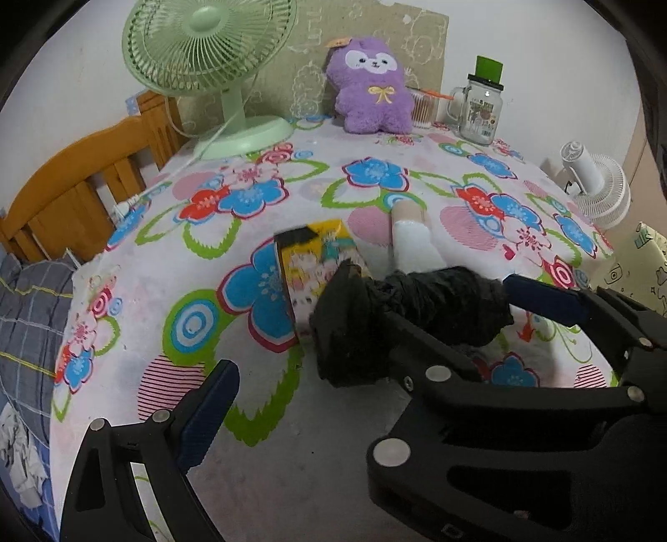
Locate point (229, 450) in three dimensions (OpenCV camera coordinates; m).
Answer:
(-0.055, 0.082, 0.105)

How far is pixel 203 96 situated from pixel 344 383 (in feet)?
1.85

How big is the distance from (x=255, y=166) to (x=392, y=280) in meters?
0.26

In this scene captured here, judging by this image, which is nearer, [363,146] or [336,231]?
[336,231]

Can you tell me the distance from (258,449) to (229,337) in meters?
0.07

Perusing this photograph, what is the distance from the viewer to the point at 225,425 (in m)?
0.11

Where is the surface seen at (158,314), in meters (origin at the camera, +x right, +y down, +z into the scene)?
(-0.129, 0.017, 0.153)

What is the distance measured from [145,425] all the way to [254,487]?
6.5cm

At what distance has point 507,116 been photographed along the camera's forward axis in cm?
44.7

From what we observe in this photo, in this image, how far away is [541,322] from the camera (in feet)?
0.48

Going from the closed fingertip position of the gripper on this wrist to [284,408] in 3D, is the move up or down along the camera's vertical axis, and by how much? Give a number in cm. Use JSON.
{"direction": "down", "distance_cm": 2.6}

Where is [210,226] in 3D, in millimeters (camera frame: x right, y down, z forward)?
(-116, -60, 211)

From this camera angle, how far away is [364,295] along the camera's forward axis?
0.351 ft

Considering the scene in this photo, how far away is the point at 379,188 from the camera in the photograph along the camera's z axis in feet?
0.81

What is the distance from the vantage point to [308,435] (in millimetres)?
113

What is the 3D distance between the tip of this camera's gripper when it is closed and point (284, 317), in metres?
0.04

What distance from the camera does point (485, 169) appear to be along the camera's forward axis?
302mm

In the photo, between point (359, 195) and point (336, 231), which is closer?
point (336, 231)

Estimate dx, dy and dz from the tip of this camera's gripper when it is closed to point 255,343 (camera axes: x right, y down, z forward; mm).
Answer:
(-47, -4, 12)

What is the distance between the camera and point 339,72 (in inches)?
12.22

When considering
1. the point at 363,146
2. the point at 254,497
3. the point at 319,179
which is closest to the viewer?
the point at 254,497

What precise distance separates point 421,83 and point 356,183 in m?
0.40

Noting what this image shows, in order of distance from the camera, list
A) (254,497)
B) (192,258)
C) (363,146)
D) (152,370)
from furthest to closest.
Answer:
(363,146) > (192,258) > (152,370) > (254,497)

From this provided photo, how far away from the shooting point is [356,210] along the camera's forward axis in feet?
0.72

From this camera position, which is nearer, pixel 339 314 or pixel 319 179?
pixel 339 314

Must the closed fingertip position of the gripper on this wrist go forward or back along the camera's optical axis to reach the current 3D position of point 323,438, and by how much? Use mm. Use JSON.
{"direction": "back", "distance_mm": 18}

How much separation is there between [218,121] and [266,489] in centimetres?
58.2
